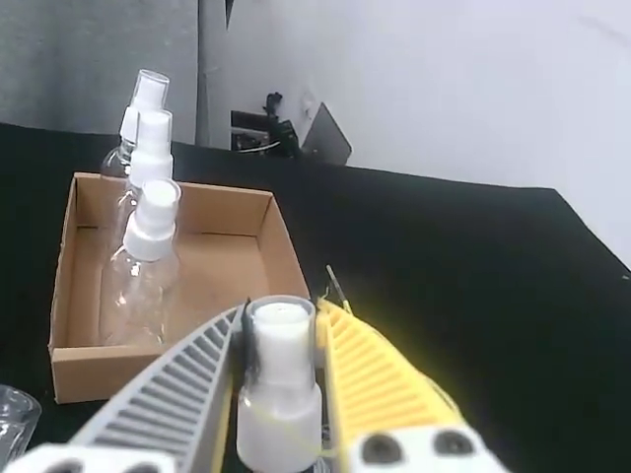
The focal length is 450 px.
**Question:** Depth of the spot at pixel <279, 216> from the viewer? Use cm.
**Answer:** 38.7

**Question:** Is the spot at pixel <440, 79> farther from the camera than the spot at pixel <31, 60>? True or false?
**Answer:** True.

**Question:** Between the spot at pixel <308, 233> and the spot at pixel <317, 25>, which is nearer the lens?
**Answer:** spot at pixel <308, 233>

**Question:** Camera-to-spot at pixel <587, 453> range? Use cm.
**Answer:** 36.3

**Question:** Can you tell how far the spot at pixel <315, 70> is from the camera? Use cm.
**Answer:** 152.6

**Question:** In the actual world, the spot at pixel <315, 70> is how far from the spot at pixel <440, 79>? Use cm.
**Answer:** 59.8

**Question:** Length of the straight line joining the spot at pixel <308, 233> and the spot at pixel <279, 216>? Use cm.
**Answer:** 6.8

